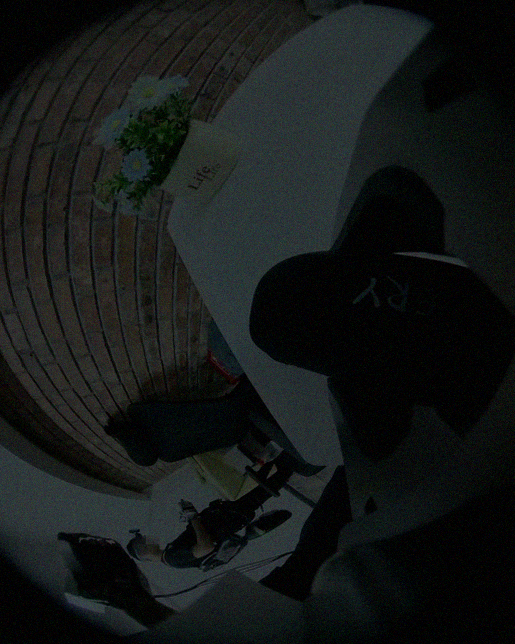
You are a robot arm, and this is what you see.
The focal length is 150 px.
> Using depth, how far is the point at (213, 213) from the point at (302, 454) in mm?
About 408 millimeters.
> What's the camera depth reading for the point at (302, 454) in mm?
About 193 millimeters.
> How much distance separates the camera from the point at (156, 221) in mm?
About 325 millimeters.
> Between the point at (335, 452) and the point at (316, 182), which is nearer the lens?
The point at (316, 182).
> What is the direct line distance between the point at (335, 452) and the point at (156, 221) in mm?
About 609 millimeters.
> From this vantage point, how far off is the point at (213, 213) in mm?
About 207 millimeters.
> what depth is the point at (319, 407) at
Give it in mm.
About 161 millimeters.
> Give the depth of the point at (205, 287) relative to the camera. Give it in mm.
About 256 millimeters.
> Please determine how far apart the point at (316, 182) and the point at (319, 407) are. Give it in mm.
About 242 millimeters.
